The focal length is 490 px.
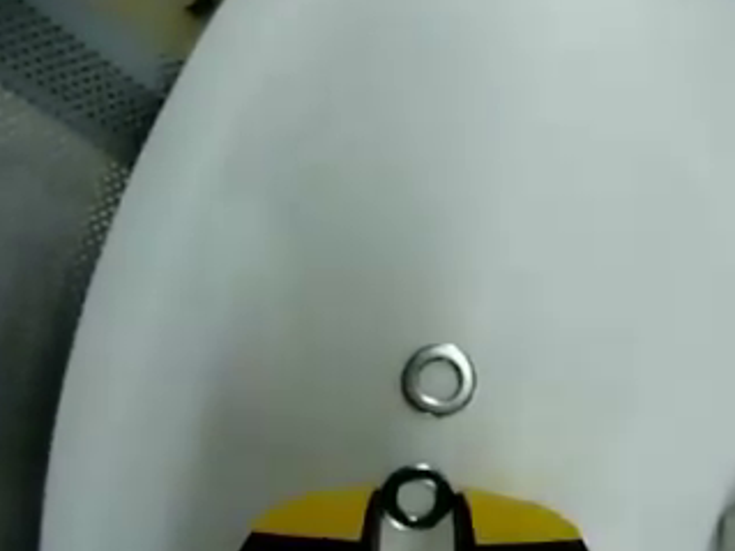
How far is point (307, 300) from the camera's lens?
134 millimetres

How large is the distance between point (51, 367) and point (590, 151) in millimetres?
199

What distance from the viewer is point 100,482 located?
0.420 ft

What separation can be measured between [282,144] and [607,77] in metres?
0.110

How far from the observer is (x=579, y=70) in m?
0.143

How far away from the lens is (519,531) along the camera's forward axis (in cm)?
8.4

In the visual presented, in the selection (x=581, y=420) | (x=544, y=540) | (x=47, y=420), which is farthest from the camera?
(x=47, y=420)

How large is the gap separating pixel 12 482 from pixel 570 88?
0.782 feet

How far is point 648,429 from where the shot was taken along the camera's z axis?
11.9 cm

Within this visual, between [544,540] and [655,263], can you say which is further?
[655,263]

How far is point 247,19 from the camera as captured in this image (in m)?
0.157

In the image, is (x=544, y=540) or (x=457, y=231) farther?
(x=457, y=231)

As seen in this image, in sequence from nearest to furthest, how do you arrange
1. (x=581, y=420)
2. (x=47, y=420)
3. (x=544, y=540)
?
1. (x=544, y=540)
2. (x=581, y=420)
3. (x=47, y=420)

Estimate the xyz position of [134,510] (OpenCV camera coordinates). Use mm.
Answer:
(-73, 71, 126)

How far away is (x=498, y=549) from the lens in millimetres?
79

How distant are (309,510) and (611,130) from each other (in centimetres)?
13.9

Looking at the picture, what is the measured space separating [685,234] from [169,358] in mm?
162

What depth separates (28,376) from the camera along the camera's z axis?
14.4 centimetres

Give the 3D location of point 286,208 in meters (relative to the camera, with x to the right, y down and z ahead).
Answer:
(-0.024, -0.019, 0.140)

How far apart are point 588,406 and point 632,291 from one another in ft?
0.119

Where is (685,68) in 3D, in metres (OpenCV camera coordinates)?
(0.117, -0.078, 0.142)

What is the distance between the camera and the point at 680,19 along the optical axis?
0.146 metres
